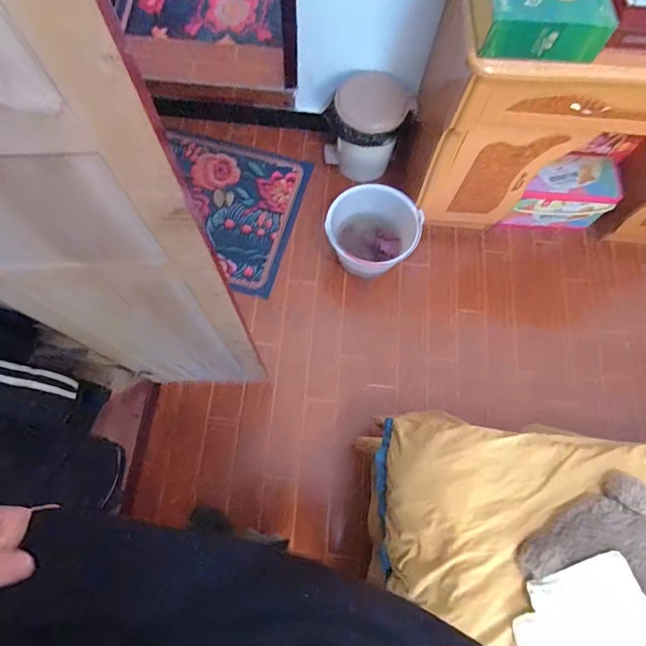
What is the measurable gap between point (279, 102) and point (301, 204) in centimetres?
39.2

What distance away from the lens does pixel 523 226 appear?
1526 millimetres

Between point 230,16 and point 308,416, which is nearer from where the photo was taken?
point 308,416

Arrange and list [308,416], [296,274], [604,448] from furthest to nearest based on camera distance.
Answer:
1. [296,274]
2. [308,416]
3. [604,448]

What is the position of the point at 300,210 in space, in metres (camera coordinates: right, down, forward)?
(-0.081, -0.404, 1.564)

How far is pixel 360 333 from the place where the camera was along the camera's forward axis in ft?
4.754

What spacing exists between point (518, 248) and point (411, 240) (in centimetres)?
43.7

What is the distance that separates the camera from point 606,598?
29.81 inches

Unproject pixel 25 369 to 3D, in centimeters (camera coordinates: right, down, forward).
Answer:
(-50.1, 7.8, 73.4)

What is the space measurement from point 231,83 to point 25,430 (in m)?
1.320

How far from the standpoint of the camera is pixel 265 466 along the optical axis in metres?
1.313

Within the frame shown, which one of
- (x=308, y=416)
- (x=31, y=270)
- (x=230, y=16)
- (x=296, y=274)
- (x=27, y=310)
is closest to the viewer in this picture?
(x=31, y=270)

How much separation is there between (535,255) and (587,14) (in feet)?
2.761

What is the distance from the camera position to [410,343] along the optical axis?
1.417 m

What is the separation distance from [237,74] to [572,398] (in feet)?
5.170

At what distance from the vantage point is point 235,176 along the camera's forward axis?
1.609 metres

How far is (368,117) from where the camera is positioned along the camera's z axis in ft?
4.449

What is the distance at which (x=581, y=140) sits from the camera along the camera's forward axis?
1105mm

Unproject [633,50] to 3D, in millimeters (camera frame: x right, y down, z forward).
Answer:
(624, -547, 878)

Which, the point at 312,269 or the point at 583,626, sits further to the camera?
the point at 312,269

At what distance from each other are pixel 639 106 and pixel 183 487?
150.7cm

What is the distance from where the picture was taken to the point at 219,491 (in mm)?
1283

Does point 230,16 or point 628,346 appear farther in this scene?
point 230,16
